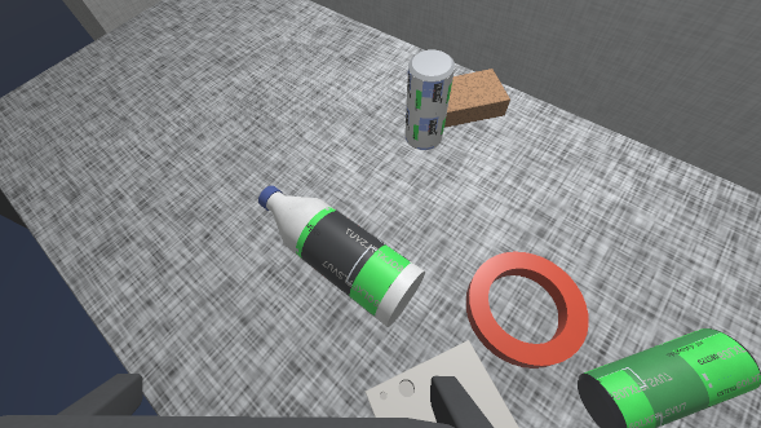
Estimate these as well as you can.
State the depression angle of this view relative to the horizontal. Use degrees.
62°.
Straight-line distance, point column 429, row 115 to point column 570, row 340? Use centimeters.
28.2 cm.
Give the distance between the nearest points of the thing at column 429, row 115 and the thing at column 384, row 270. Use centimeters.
15.4 cm.
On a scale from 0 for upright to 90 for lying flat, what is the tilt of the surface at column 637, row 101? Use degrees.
0°.
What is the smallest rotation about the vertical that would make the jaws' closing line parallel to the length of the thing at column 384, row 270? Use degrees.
39°.
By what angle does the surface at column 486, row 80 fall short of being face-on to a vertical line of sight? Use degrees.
0°.
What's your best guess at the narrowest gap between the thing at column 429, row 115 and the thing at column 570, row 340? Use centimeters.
17.5 cm.
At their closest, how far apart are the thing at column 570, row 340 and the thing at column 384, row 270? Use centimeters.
4.9 cm.
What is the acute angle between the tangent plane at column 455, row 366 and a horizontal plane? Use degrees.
0°.
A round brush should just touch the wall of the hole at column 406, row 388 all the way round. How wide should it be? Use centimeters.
1.4 cm.
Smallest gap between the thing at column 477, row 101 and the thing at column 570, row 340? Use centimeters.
20.8 cm.
